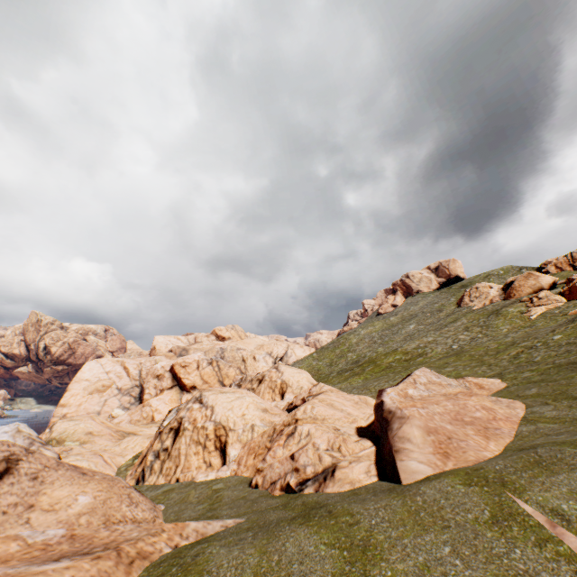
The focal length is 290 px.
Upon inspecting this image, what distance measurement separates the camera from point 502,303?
6141 cm

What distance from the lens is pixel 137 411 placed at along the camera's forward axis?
217 ft

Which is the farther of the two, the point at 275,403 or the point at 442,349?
the point at 442,349

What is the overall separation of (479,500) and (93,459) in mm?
28833

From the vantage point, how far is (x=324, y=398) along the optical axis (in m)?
20.6

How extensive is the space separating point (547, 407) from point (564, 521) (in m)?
9.78

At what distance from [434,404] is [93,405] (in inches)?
3322

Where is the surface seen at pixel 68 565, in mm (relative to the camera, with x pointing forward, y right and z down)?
(5695, -4334, 5473)

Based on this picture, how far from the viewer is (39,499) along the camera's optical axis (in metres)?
10.3

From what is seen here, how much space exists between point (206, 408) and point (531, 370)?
24.0m

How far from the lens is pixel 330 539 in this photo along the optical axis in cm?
552

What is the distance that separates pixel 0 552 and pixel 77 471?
23.2 ft

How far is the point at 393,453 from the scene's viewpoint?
9.41 meters

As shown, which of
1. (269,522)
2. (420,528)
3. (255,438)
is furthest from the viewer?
(255,438)

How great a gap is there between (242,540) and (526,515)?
5.66 meters

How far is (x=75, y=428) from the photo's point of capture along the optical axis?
34.7 m

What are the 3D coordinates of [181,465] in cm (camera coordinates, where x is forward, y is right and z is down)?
(2014, -746, 1237)

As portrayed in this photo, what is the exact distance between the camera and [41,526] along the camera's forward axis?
937 centimetres

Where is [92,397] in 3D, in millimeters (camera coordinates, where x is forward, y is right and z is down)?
(73000, -49617, 27489)

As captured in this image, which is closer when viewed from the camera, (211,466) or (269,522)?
(269,522)

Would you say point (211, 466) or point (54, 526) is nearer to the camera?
point (54, 526)

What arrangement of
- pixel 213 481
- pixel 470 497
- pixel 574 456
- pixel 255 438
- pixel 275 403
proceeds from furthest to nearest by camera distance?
pixel 275 403
pixel 255 438
pixel 213 481
pixel 574 456
pixel 470 497

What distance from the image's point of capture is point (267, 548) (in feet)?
18.6
